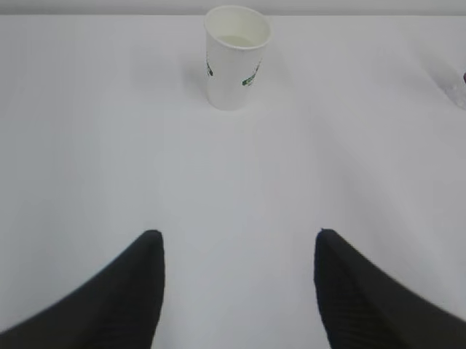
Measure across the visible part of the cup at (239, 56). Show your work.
Real size ≈ 7.0 cm
Opposite edges: (206, 58), (262, 56)
Size in the image = √((262 - 206)² + (58 - 56)²) = 56 px
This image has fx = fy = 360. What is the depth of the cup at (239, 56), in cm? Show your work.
Depth = focal length × real size / size in the image = 360 × 7.0 / 56 = 45.0 cm
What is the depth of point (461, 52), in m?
0.684
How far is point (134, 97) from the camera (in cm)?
49.7
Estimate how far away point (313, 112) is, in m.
0.530
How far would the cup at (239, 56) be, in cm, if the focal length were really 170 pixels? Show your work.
Depth = focal length × real size / size in the image = 170 × 7.0 / 56 = 21.2 cm
